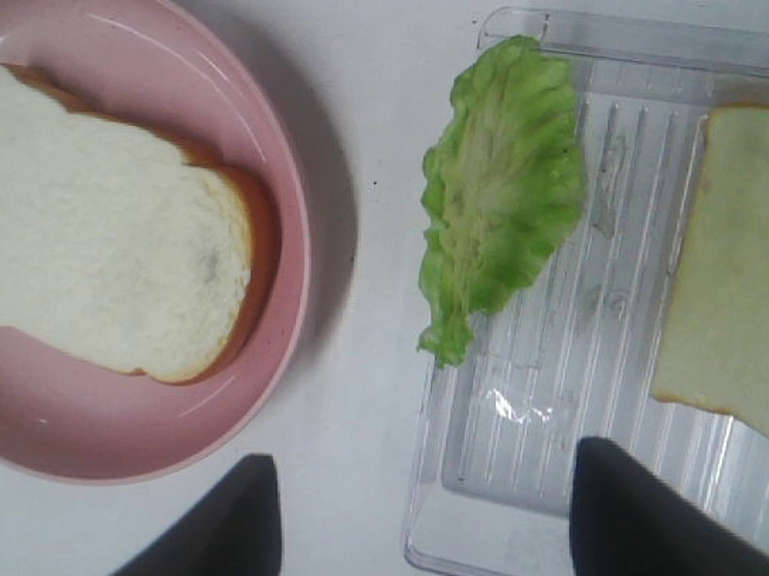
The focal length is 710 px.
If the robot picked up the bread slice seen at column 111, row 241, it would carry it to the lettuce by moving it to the right in the frame.
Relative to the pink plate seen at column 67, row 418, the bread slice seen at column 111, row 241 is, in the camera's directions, 3.4 cm right, 7.7 cm up and 3.3 cm back.
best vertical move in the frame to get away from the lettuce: down
